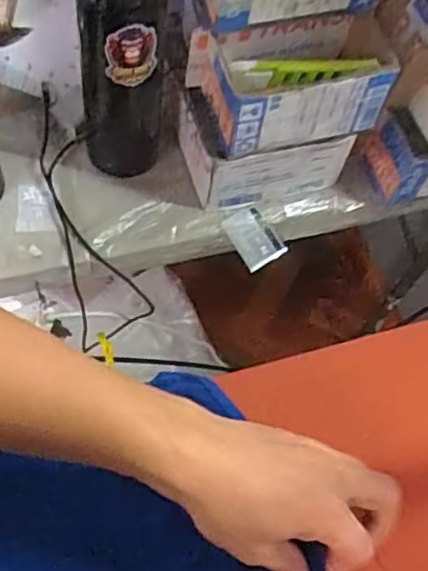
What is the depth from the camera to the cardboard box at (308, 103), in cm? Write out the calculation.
Opposite edges: (204, 99), (396, 61)
True span across the view ~ 18.3 cm
Span in pixels = sqrt((396 - 204)**2 + (99 - 61)**2) = 196 px
Focal length ~ 640 px
Depth = focal length * true span / span in pixels = 640 * 18.3 / 196 = 59.8 cm
